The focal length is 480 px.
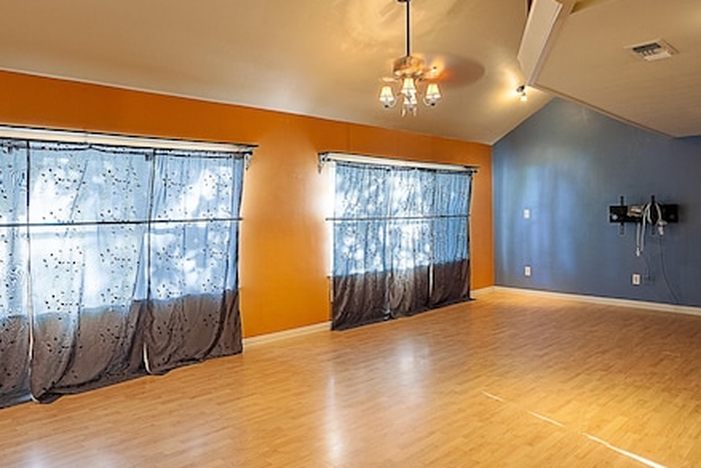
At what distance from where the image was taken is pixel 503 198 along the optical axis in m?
7.82

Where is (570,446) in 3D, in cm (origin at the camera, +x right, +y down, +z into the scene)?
(129, 124, 277)

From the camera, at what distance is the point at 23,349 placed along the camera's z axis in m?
3.66

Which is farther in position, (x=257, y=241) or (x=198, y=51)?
(x=257, y=241)

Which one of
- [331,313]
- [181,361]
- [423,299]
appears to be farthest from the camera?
[423,299]

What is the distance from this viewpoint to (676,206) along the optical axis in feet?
19.9

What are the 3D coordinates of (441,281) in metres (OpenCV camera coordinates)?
(1.33, 0.69, 6.89)

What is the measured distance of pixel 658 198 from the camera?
6211 mm

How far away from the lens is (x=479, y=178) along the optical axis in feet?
25.2

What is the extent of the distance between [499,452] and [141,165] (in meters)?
3.51

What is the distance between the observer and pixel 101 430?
125 inches

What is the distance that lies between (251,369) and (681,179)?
19.1 feet

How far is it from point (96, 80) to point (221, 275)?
198 centimetres

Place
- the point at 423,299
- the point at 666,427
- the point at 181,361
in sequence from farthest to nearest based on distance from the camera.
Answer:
the point at 423,299
the point at 181,361
the point at 666,427

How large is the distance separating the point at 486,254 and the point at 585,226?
5.25 ft

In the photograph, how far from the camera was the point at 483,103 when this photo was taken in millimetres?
6147

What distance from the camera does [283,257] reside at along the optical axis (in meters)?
5.21

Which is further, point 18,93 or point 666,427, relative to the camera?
point 18,93

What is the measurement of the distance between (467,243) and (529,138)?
1.98 meters

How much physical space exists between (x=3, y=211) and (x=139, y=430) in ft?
6.06

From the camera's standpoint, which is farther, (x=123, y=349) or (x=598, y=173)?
(x=598, y=173)

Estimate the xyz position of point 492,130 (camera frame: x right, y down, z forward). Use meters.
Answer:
(2.21, -1.62, 7.24)

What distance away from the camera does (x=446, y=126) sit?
21.7 feet
